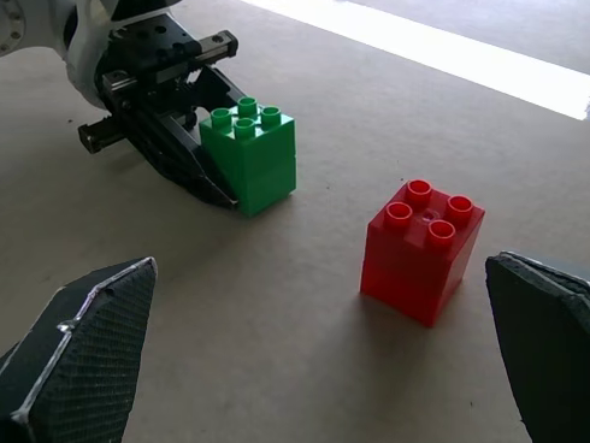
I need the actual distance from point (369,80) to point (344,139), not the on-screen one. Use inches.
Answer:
2.8 inches
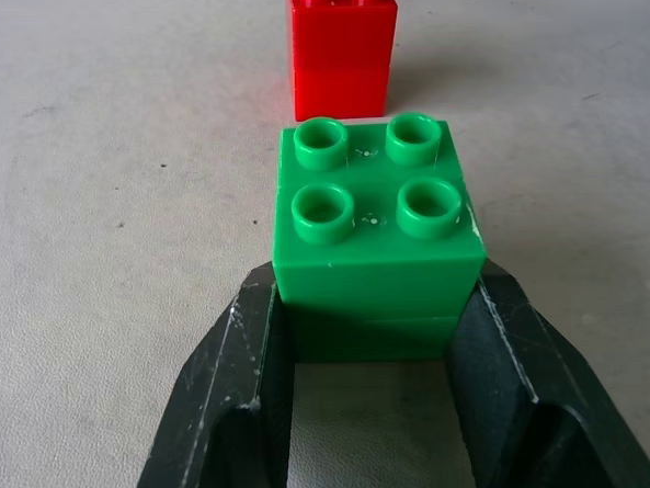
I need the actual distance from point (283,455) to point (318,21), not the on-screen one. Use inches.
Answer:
4.7 inches
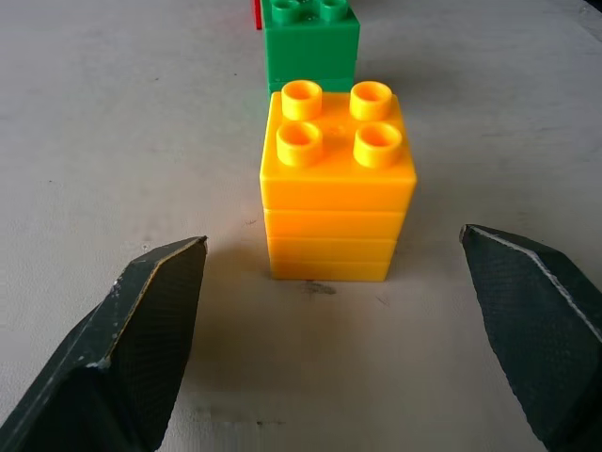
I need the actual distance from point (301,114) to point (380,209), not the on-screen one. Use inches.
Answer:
1.1 inches
